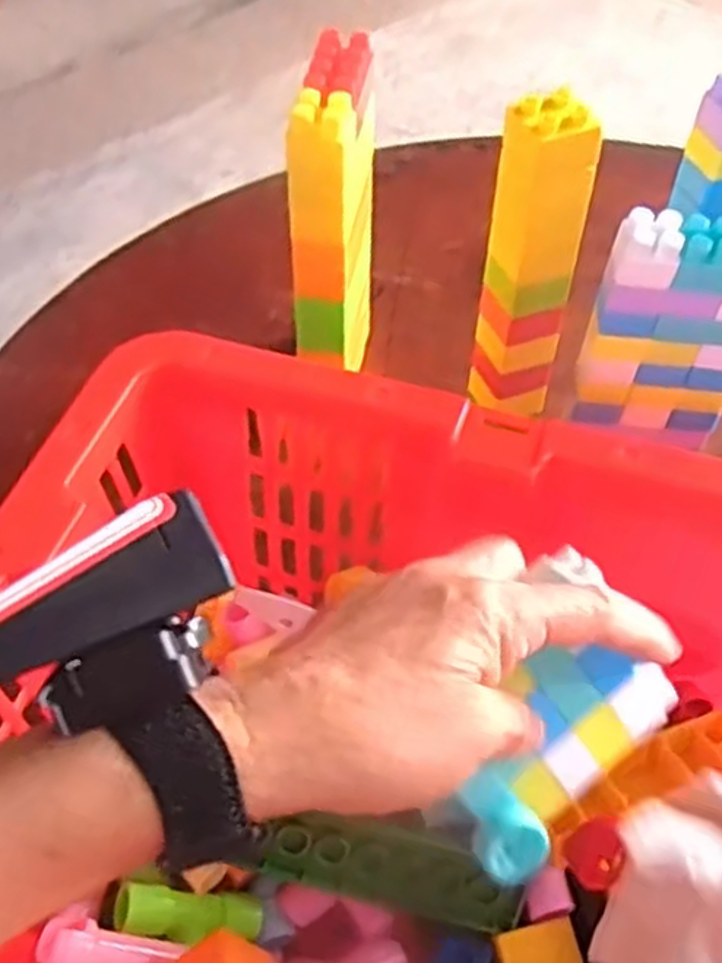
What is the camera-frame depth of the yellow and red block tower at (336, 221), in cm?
54.3
